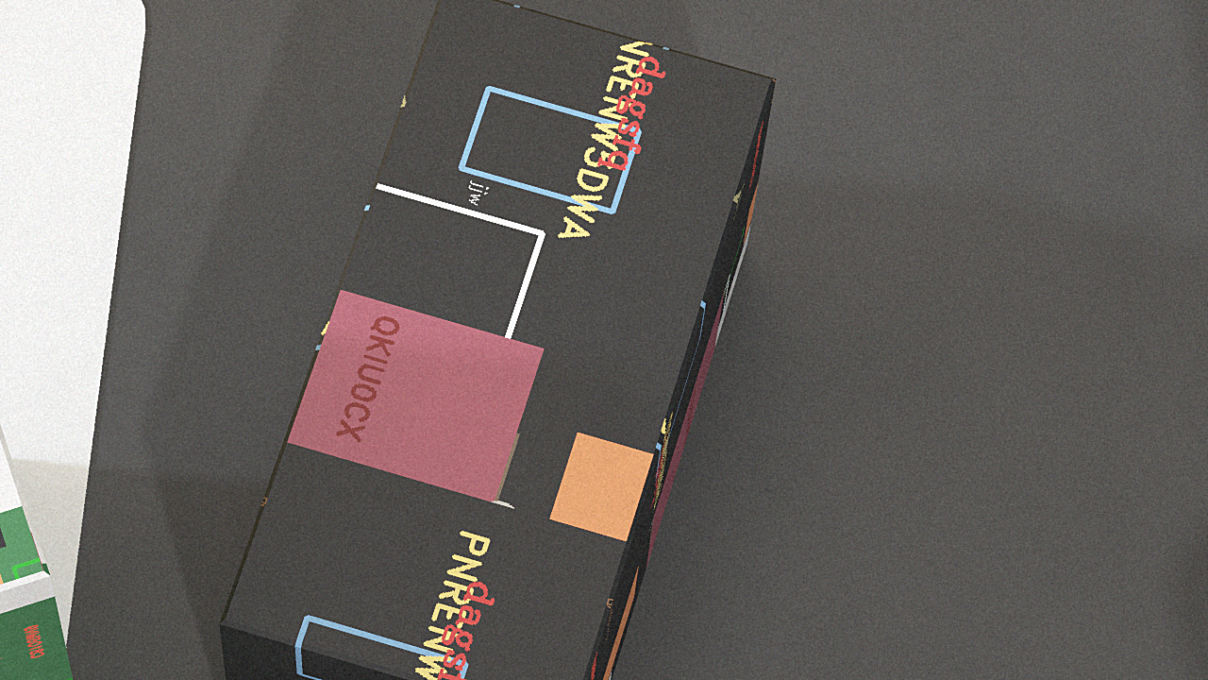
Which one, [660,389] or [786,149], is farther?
[786,149]

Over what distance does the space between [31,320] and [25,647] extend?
168mm

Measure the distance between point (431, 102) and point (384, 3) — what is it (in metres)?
0.094

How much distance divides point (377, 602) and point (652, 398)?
61 mm

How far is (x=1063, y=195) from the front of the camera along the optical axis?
86.4 centimetres

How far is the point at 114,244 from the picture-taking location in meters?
0.851

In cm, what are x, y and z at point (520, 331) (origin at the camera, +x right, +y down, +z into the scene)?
(-1.5, -0.1, 76.8)

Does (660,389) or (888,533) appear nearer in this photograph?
(660,389)

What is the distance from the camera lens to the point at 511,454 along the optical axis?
2.489 ft

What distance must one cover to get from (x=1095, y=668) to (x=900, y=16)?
0.462 ft

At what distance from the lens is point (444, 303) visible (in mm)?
769

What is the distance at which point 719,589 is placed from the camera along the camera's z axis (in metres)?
0.829

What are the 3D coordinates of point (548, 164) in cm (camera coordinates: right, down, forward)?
(-1.0, -3.1, 78.1)

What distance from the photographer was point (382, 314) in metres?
0.768

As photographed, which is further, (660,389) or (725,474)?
(725,474)

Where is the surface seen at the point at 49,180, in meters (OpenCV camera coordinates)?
(-0.108, -0.031, 0.855)

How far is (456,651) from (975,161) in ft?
0.590

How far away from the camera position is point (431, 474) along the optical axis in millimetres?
757

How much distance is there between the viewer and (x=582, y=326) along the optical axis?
76.9 cm

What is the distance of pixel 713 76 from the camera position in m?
0.789
